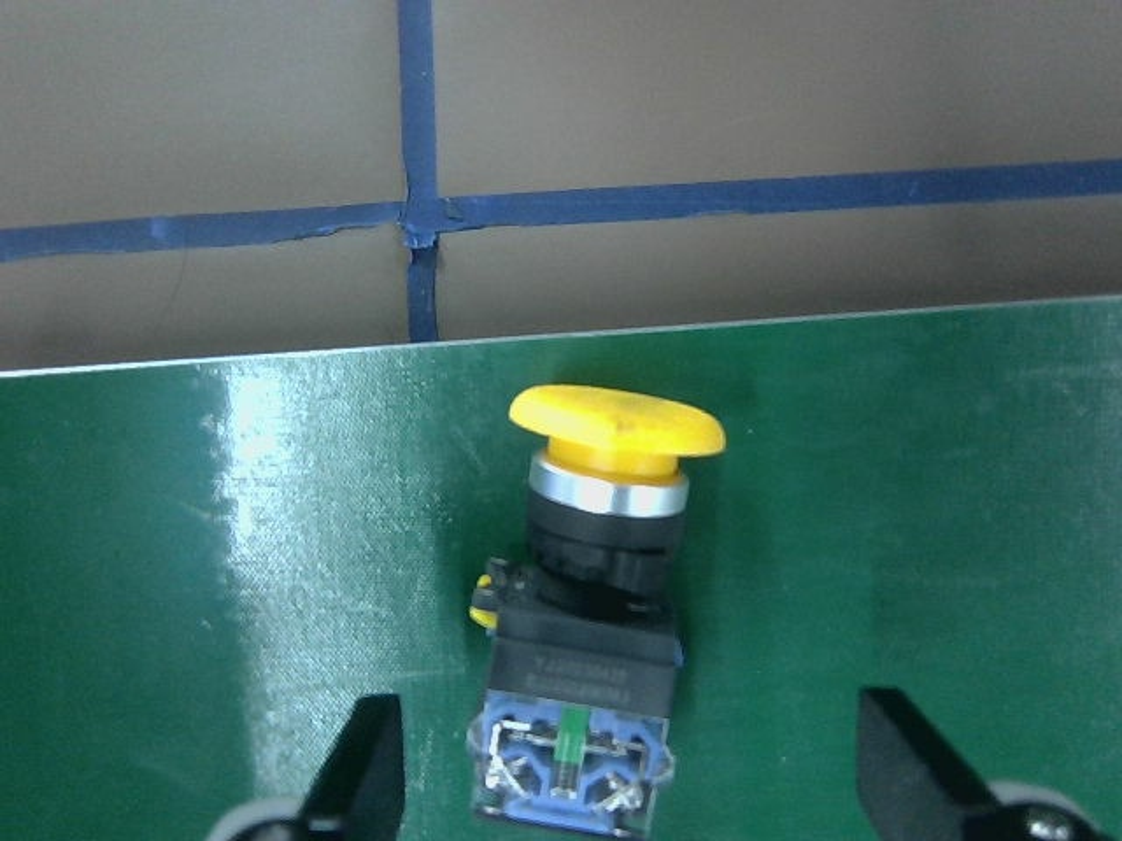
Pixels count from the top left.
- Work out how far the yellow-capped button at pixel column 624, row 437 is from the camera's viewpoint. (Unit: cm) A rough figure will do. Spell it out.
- sixteen centimetres
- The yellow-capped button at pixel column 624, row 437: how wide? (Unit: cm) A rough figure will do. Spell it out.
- two centimetres
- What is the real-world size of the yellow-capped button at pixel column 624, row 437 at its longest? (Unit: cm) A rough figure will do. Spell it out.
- four centimetres
